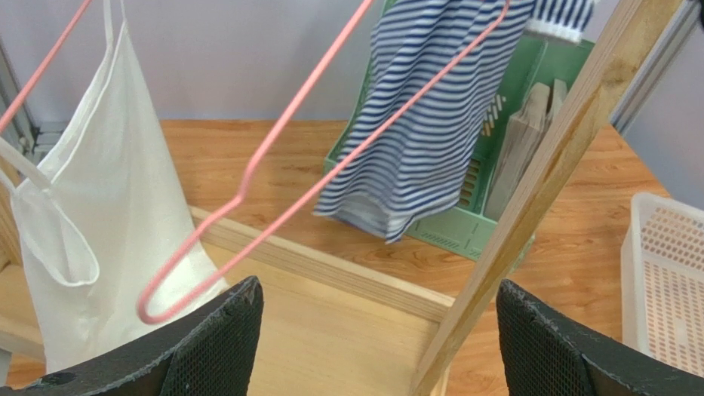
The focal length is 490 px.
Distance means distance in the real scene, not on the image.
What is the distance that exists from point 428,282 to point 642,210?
0.37 metres

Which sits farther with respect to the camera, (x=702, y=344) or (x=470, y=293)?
(x=702, y=344)

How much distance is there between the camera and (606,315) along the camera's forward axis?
71.4 centimetres

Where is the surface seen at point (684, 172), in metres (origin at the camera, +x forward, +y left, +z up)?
(0.967, -0.684, 0.053)

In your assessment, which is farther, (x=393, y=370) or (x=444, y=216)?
(x=444, y=216)

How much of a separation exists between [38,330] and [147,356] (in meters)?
0.54

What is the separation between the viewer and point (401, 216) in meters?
0.65

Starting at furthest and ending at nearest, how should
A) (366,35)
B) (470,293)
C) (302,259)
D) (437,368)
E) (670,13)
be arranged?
(366,35)
(302,259)
(437,368)
(470,293)
(670,13)

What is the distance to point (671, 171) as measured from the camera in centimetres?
99.8

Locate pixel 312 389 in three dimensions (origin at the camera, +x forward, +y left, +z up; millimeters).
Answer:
(568, 47, -226)

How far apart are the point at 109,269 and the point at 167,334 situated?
1.484 ft

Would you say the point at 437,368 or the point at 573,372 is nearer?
the point at 573,372

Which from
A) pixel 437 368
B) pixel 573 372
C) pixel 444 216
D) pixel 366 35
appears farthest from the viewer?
pixel 366 35

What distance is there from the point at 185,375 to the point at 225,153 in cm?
77.6

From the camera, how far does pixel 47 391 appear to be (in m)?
0.07

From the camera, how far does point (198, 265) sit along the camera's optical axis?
0.66 m

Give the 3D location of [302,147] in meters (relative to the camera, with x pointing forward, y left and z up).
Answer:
(0.879, 0.085, 0.088)

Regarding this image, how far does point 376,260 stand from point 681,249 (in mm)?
515

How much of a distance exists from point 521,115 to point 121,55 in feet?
1.65

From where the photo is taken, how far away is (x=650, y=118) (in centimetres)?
105.0

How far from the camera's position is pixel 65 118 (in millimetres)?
845

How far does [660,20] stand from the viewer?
23.3 centimetres

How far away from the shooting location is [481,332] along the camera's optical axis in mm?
663
